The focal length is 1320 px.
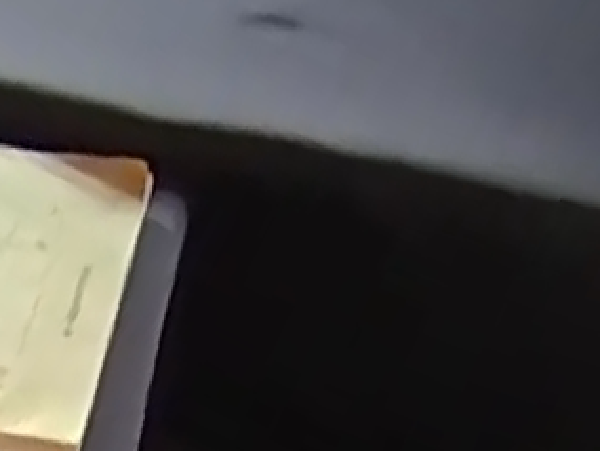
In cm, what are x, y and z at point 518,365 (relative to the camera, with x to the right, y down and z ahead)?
(10.1, 6.6, 64.0)

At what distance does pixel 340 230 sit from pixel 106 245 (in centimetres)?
13.1

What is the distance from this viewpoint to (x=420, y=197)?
0.551 m

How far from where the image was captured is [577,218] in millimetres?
549

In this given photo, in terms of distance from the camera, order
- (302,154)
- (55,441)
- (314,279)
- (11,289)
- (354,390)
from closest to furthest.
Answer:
(55,441) → (11,289) → (302,154) → (314,279) → (354,390)

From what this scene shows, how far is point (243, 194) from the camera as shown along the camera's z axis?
0.575m

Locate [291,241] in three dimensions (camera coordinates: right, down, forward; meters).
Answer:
(-0.004, 0.007, 0.593)

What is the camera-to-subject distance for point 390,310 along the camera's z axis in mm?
625

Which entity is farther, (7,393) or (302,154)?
(302,154)

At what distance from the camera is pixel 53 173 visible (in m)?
0.508

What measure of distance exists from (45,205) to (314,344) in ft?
0.652

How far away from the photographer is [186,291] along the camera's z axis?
25.36 inches

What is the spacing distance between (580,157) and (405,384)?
330 millimetres

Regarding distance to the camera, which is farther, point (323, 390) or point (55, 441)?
point (323, 390)

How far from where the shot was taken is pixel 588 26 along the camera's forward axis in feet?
2.922

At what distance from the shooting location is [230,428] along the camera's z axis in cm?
71.8

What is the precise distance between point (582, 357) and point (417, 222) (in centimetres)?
11.8

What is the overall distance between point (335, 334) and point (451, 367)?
57 millimetres

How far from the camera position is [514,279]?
590 mm

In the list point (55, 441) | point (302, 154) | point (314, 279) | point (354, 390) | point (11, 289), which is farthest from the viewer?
point (354, 390)

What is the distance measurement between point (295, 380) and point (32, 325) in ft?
0.837

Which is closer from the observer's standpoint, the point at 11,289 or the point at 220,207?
the point at 11,289

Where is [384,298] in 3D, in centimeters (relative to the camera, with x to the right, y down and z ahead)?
(3.8, 3.3, 61.9)
